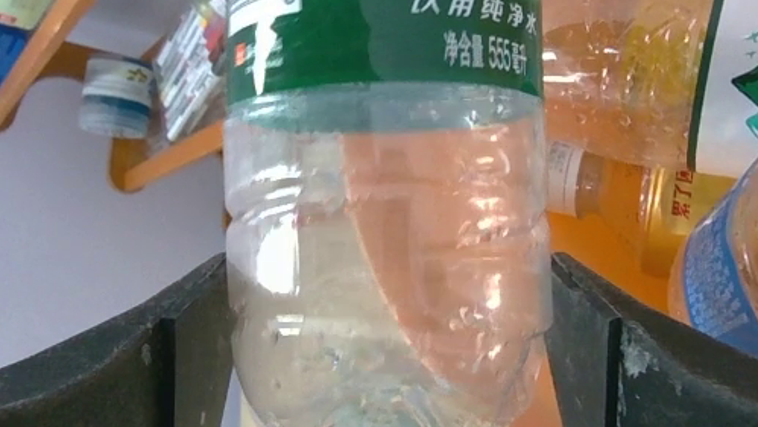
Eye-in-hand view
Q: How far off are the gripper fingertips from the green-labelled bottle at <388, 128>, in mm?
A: Around 52mm to the green-labelled bottle at <388, 128>.
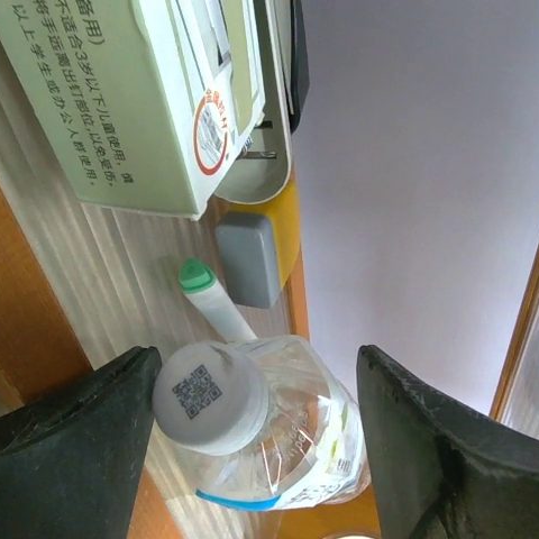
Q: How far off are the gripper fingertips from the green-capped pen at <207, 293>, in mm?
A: Around 37mm to the green-capped pen at <207, 293>.
